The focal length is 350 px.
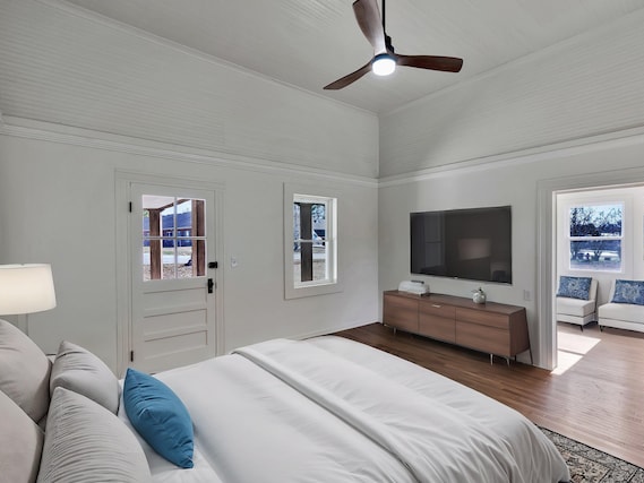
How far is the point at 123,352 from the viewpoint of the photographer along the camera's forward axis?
139 inches

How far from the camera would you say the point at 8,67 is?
9.83 ft

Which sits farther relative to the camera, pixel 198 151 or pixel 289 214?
pixel 289 214

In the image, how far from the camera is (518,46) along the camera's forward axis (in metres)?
3.62

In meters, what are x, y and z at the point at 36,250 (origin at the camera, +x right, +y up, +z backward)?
(-2.43, -0.08, -3.09)

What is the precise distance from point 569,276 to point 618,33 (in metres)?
3.96

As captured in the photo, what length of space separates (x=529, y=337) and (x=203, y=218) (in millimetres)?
3855

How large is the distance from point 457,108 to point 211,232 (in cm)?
346

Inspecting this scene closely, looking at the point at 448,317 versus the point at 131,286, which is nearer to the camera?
the point at 131,286

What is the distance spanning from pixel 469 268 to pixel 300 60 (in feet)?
10.6

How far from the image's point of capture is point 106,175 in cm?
340

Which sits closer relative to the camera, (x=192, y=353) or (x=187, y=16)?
(x=187, y=16)

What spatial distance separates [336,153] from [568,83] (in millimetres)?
2842

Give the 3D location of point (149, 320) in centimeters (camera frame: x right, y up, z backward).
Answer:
(-176, -81, -368)

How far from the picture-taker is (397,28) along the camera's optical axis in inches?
130

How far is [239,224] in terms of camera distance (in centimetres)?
423

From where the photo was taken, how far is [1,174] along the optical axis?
116 inches

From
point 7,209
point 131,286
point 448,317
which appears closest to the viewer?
point 7,209

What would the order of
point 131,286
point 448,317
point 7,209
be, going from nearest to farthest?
point 7,209 → point 131,286 → point 448,317

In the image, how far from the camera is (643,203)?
5.12 meters

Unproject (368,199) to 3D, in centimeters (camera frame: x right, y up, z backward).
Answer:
(74, 66, -554)

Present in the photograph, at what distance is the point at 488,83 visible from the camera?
13.7 ft

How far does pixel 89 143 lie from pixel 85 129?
0.40 feet
